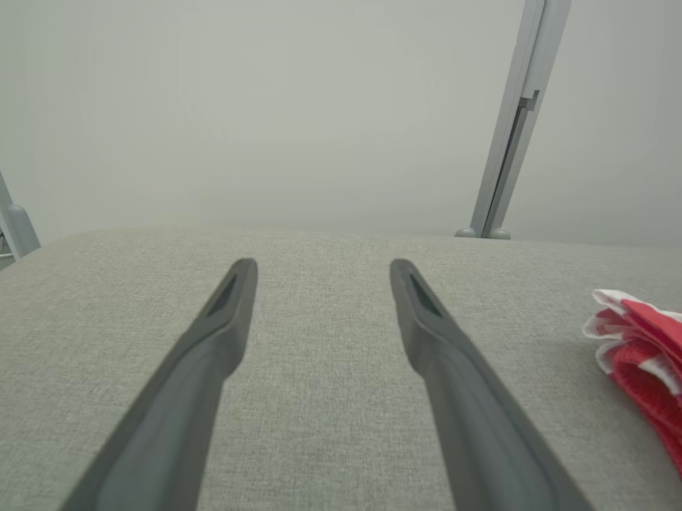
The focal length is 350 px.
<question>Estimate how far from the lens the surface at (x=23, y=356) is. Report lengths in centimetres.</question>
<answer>Somewhere near 23.1 cm.</answer>
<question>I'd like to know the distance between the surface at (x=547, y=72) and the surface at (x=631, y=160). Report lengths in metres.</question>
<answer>They're about 0.236 m apart.</answer>
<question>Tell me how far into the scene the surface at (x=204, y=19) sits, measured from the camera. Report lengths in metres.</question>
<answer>The depth is 0.543 m.</answer>
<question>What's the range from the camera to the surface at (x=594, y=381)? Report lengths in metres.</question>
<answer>Estimated at 0.222 m.</answer>
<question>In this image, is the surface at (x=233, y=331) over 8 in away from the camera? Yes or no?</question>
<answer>No</answer>
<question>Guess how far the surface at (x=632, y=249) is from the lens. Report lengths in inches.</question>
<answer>I'd estimate 16.0 in.</answer>
